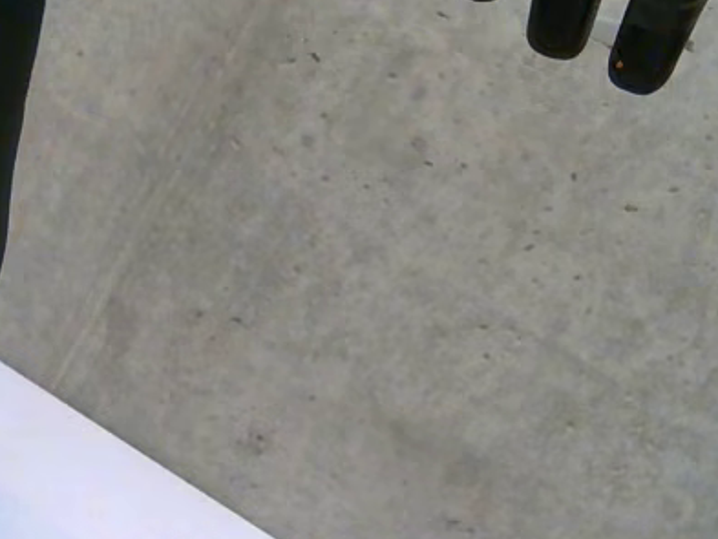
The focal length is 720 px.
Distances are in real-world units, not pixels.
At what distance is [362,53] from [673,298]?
361 millimetres

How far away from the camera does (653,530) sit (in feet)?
2.199

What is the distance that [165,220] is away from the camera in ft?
2.323

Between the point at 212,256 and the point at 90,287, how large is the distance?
0.438 ft

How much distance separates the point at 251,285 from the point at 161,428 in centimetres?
17.3

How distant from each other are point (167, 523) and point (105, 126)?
1.266 ft

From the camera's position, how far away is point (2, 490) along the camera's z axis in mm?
587

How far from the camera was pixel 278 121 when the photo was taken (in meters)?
0.688

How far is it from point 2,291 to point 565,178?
573 millimetres

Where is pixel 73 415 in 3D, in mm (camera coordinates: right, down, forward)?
(-285, 146, 715)

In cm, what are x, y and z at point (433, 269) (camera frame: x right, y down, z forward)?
(7.0, 0.0, 67.9)

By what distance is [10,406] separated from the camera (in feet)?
2.216

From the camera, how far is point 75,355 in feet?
2.392

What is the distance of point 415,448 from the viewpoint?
0.692 meters

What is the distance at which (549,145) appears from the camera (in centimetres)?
65.8

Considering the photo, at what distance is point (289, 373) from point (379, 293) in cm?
11.8

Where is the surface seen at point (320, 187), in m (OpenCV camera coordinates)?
(-0.037, -0.079, 0.687)

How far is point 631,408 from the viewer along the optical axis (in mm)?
665
